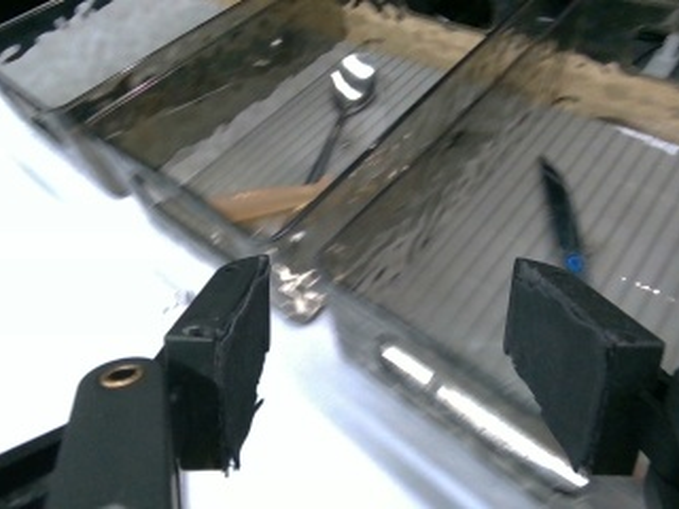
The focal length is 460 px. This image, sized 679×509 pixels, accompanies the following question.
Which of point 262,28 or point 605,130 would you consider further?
point 262,28

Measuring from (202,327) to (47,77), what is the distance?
1.391 ft

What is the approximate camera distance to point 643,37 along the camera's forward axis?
278 millimetres

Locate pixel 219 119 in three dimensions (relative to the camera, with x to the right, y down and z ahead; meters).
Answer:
(-0.089, -0.101, 0.344)

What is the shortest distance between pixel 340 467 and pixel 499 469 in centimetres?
6.8

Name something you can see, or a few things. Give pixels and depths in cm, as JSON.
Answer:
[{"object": "dark knife", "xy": [561, 217], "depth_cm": 26.6}]

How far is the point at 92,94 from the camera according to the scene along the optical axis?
28.0cm

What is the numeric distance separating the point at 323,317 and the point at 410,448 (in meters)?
0.081

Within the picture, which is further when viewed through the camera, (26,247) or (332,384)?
(26,247)

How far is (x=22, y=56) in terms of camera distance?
37.0 centimetres

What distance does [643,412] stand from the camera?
0.221ft

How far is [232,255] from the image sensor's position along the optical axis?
24.0cm

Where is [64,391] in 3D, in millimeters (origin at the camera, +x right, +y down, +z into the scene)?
(-147, 73, 246)

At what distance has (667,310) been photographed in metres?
0.225

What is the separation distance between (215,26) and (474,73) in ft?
0.594

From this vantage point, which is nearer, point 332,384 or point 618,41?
point 332,384

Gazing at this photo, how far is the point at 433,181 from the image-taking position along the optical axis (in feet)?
0.758

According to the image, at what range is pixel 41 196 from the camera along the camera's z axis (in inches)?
13.60
